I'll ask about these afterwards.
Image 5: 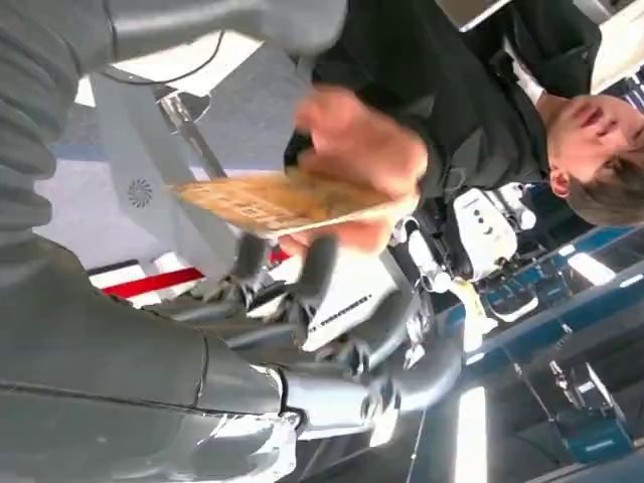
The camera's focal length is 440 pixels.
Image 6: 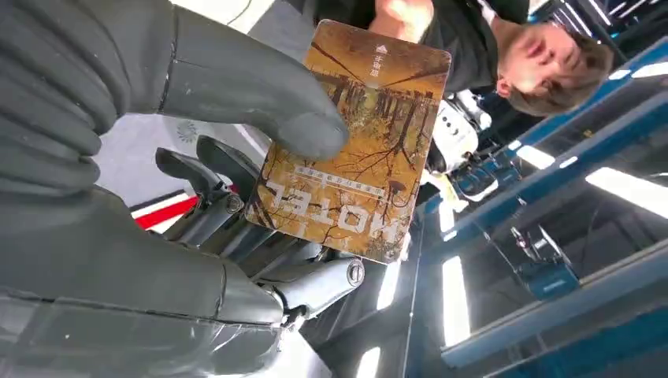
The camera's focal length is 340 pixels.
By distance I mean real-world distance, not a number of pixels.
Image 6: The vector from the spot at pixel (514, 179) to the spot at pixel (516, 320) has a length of 2.0 meters.
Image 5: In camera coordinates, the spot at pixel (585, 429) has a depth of 1.8 meters.
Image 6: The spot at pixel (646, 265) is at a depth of 1.8 meters.
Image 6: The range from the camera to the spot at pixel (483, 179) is 2.0 meters.
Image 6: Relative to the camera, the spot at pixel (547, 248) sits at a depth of 1.9 meters.
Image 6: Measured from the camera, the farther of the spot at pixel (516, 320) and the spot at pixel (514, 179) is the spot at pixel (514, 179).
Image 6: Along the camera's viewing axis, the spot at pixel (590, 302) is 1.9 meters out.
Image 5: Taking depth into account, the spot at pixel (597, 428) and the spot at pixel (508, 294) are 0.6 meters apart.
